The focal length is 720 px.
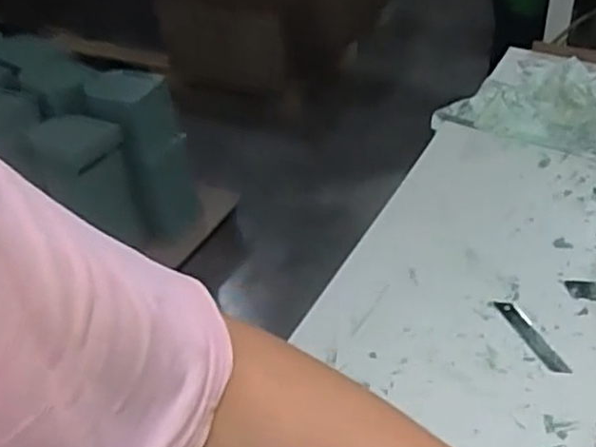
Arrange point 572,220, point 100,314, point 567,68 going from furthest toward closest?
point 567,68, point 572,220, point 100,314

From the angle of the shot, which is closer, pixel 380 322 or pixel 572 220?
pixel 380 322

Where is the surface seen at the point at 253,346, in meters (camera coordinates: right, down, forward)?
(-0.020, 0.058, 0.346)

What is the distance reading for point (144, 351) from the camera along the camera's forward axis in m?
0.294

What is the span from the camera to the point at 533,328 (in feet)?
2.109

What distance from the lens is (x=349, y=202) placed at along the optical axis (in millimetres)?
2063

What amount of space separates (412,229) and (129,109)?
1.258 m

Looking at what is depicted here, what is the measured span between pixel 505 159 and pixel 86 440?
70.8 centimetres

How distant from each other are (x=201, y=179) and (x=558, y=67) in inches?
46.70

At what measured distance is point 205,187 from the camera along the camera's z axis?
2006mm

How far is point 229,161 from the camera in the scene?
209.8 cm

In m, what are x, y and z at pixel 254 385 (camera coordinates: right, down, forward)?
(-0.019, 0.074, 0.334)

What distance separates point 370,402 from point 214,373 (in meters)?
0.075

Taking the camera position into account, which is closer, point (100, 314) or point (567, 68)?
point (100, 314)

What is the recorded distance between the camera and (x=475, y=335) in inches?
25.21

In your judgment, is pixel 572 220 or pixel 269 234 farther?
pixel 269 234

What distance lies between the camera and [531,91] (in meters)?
1.012

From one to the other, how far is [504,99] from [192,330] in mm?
688

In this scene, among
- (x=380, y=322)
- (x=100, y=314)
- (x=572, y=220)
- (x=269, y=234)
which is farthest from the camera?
(x=269, y=234)

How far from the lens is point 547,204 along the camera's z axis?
2.597ft

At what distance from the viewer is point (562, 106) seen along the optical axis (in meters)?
0.946

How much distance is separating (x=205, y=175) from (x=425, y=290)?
1391 mm

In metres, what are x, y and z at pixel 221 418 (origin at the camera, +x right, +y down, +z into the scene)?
(-0.033, 0.088, 0.330)
